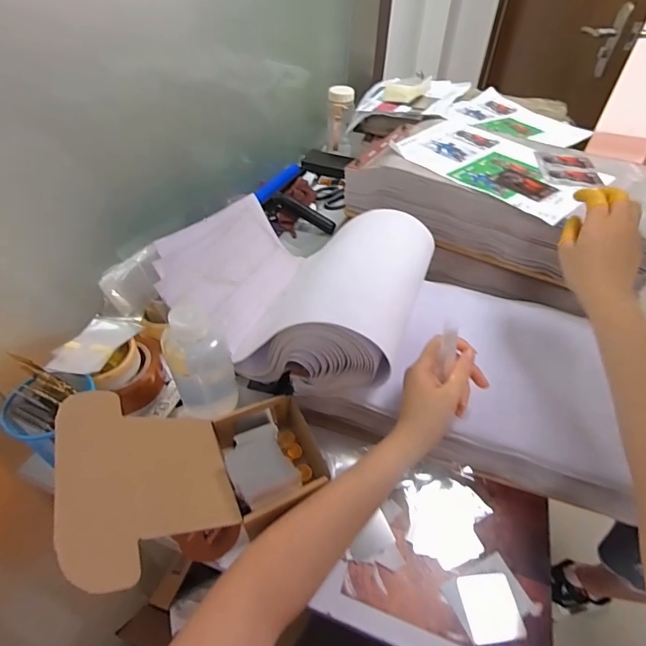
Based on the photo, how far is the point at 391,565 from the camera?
422 millimetres

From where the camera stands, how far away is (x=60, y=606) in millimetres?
662

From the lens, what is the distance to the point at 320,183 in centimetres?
105.7

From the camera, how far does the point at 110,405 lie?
1.349 feet

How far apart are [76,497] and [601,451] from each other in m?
0.515

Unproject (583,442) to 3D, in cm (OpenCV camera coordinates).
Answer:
(29.6, 13.6, 46.2)

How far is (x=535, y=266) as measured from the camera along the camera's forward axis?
0.614m

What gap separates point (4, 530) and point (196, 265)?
0.454 m

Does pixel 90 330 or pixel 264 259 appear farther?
pixel 264 259

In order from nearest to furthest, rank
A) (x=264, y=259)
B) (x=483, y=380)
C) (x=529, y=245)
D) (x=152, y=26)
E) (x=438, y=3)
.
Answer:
(x=483, y=380), (x=529, y=245), (x=264, y=259), (x=152, y=26), (x=438, y=3)

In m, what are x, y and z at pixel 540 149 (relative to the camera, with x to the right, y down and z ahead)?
(0.381, -0.304, 0.711)

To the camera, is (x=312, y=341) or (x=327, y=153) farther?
(x=327, y=153)

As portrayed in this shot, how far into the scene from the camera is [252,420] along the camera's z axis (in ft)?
1.692

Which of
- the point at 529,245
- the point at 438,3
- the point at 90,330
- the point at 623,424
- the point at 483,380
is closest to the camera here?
the point at 623,424

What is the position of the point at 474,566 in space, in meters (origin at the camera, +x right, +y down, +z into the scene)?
(0.160, 0.257, 0.429)

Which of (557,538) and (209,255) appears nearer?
(209,255)

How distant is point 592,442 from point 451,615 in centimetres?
24.3

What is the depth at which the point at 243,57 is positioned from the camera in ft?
3.947

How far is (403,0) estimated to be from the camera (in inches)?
61.17

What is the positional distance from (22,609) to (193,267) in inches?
22.59

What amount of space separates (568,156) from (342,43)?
0.843 meters

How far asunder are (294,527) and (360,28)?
4.254ft

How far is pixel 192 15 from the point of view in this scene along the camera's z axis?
1084mm
